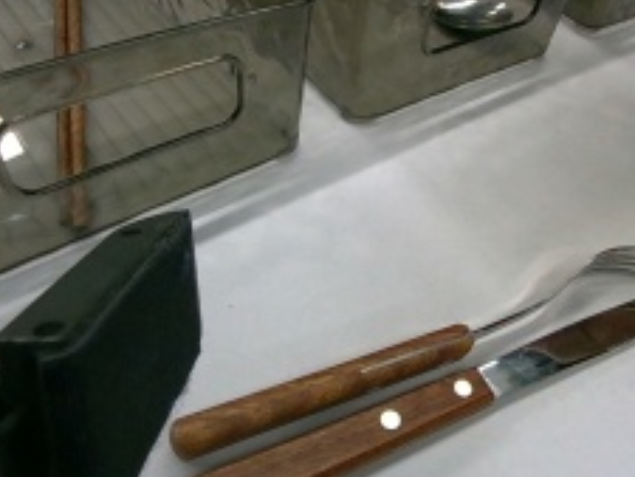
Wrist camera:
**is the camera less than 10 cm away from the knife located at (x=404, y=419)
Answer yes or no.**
No

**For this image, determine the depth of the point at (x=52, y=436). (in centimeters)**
Its depth is about 6.9 cm.

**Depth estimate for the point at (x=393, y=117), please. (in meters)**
Its depth is about 0.300 m.

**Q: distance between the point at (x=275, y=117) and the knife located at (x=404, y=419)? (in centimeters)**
Roughly 13.0 cm in a straight line.

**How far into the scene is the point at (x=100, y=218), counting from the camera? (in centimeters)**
That's 23.3 cm.

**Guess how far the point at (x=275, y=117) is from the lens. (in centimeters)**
It's 25.2 cm away.

